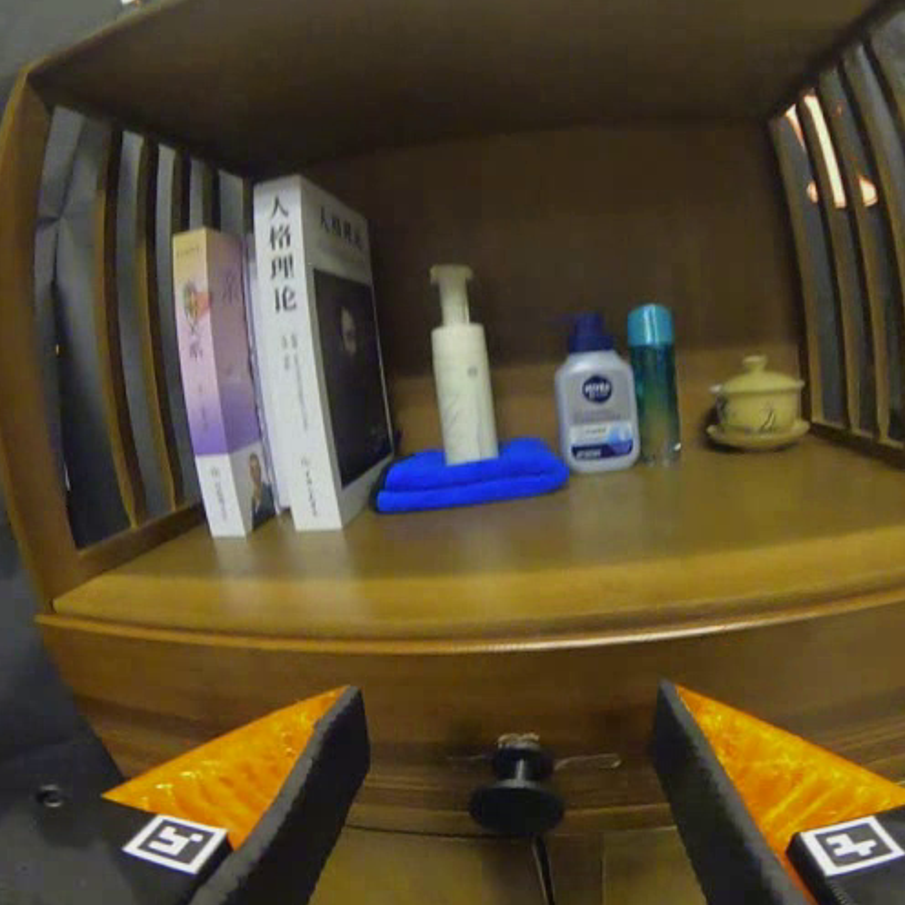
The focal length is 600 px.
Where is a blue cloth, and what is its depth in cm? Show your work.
Location: (426, 486)
Edges: (383, 487), (563, 461)
Span in the image = √((563 - 383)² + (487 - 461)²) = 182 px
Real span ≈ 12.9 cm
Distance = focal length × real span / span in the image = 600 × 12.9 / 182 = 42.5 cm
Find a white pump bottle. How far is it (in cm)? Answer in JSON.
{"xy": [458, 340], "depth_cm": 45.1}
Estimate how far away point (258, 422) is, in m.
0.394
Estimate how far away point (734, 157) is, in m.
0.494
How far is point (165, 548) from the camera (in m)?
0.343
